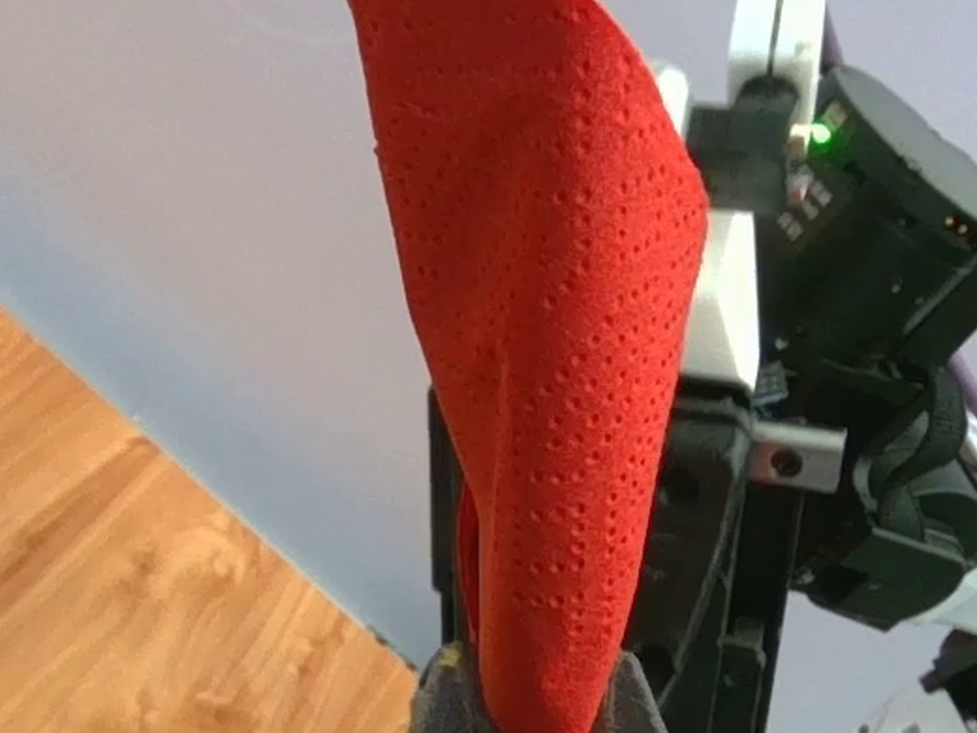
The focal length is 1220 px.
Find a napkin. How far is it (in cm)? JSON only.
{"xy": [532, 262], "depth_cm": 10.7}
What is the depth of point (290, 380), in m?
0.837
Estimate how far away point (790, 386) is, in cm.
30.7
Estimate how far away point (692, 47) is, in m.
0.717
